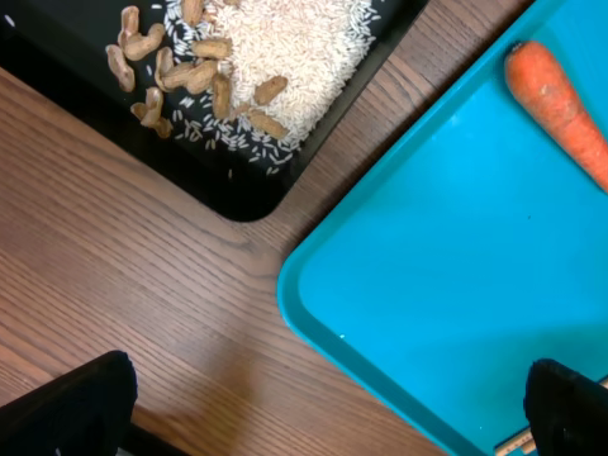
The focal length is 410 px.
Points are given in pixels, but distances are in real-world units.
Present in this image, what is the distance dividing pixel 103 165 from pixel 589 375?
16.09 inches

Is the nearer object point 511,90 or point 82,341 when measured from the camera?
point 511,90

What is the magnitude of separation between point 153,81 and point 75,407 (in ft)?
0.762

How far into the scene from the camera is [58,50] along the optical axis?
0.266 meters

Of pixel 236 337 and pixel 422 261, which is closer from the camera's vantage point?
pixel 422 261

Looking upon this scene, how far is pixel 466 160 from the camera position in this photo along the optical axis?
0.887ft

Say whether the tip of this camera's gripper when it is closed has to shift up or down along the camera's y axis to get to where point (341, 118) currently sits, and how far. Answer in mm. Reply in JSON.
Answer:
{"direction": "up", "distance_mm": 100}

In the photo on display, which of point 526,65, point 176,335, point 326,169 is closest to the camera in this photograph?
point 526,65

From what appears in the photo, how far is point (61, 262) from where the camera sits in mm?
319

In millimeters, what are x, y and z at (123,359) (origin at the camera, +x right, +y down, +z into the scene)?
(-41, 30, 96)

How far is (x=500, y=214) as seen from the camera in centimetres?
28.1

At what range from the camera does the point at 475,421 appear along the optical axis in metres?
0.342

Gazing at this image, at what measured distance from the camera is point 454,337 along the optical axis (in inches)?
12.46

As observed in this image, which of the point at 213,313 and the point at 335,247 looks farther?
the point at 213,313

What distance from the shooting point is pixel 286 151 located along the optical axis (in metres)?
0.277

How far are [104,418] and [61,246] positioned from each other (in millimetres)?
267

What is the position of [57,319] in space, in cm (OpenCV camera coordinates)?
(-19.4, 7.3, 33.6)

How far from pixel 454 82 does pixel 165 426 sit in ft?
1.186

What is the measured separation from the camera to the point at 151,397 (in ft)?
1.172

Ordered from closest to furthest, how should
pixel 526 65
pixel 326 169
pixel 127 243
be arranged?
pixel 526 65 → pixel 326 169 → pixel 127 243

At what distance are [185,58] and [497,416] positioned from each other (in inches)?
14.38

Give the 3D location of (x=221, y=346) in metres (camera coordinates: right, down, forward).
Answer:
(-0.066, 0.095, 0.335)

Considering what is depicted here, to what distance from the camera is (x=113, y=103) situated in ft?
0.893

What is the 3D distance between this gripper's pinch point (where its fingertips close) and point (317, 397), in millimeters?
274

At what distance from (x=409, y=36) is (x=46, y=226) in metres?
0.284

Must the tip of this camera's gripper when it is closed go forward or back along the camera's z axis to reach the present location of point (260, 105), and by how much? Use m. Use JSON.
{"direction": "forward", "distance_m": 0.170}

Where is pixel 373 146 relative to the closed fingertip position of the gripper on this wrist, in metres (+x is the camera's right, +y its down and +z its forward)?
(0.041, -0.089, 0.180)
